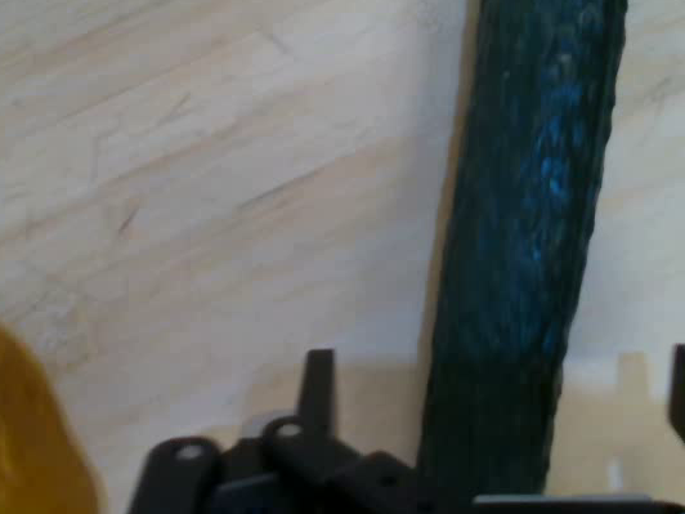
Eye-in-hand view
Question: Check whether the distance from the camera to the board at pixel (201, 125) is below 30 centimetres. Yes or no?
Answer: Yes

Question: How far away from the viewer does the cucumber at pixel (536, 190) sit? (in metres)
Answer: ~0.204 metres

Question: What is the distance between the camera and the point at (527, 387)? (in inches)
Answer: ~8.0 inches

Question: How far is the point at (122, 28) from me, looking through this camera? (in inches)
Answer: ~10.0 inches

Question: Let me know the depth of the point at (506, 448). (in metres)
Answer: ~0.202 metres

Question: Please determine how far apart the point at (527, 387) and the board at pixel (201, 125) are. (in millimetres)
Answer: ~129 millimetres

